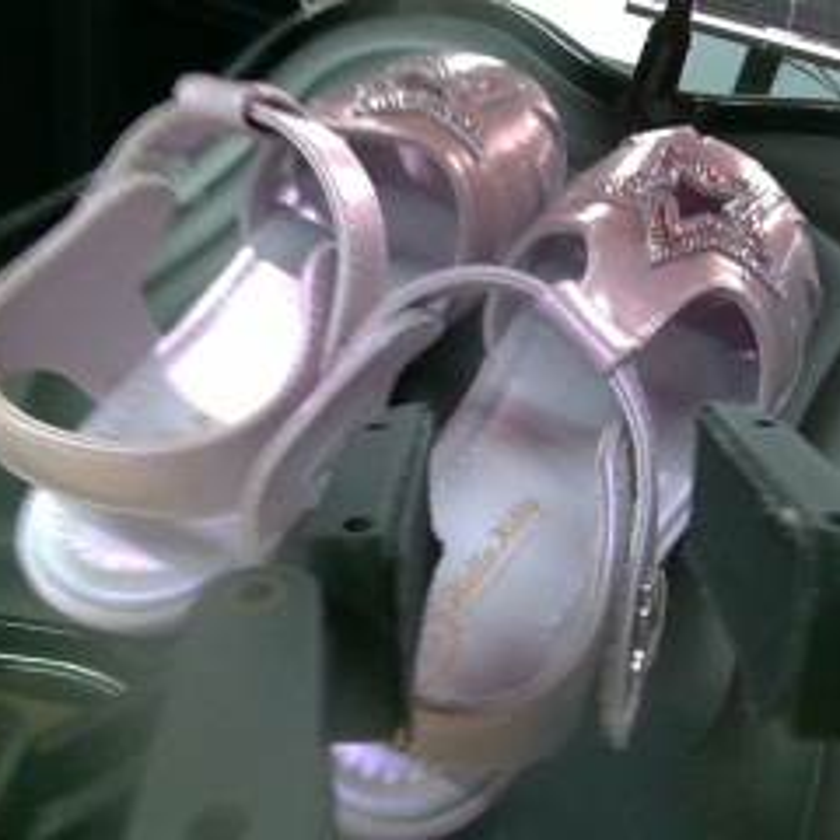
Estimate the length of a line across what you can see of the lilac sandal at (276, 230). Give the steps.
Actual size ≈ 15.1 cm
Edges: (18, 545), (420, 56)
Size in the image = √((420 − 18)² + (545 − 56)²) = 633 px
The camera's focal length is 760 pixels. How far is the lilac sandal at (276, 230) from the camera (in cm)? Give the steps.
Distance = focal length × actual size ÷ size in the image = 760 × 15.1 ÷ 633 = 18.1 cm
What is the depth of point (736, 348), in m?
0.18
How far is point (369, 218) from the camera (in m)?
0.14
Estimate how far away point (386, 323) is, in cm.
13.6
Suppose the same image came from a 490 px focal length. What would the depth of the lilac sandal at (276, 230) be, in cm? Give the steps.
Distance = focal length × actual size ÷ size in the image = 490 × 15.1 ÷ 633 = 11.7 cm
